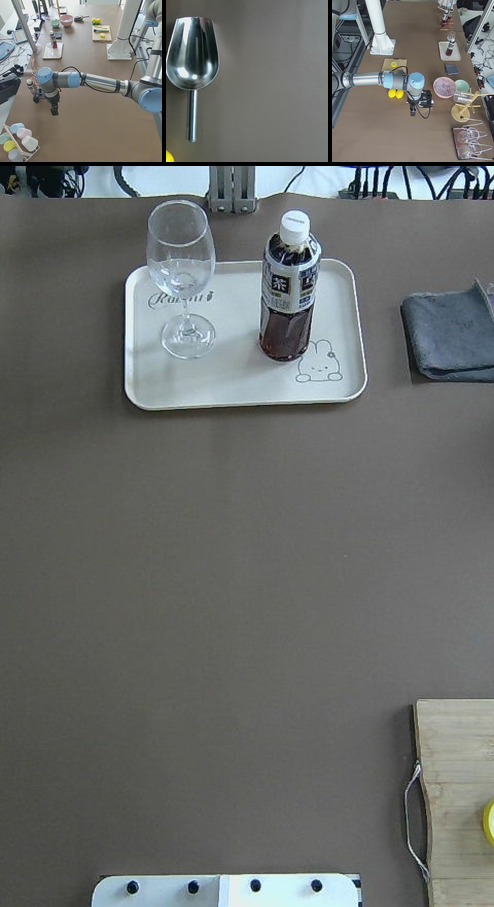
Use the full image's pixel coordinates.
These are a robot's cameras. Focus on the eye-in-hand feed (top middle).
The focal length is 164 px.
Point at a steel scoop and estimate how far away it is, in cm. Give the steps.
Location: (192, 59)
Opposite edges: (166, 72), (210, 82)
Apparent size = √((210 − 166)² + (82 − 72)²) = 45 px
Actual size ≈ 8.2 cm
Distance = focal length × actual size / apparent size = 164 × 8.2 / 45 = 29.9 cm
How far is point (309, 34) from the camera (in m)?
0.356
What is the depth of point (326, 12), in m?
0.355
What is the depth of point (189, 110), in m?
0.299
